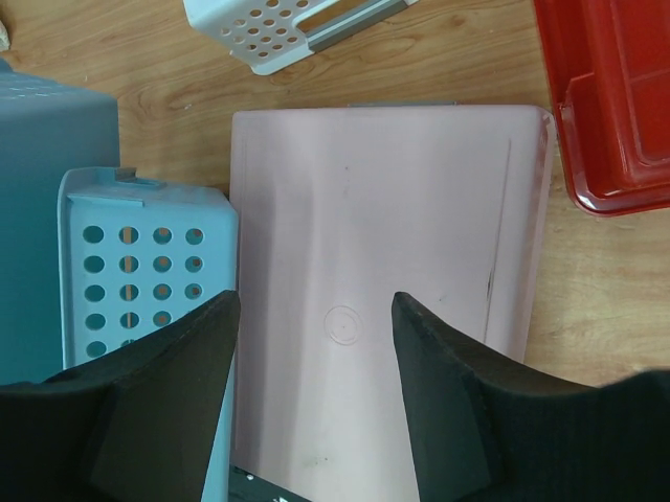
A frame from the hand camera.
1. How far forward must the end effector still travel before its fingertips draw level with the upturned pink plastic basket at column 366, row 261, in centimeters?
approx. 6.9 cm
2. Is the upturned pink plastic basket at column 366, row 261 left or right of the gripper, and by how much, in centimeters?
right 2.7 cm
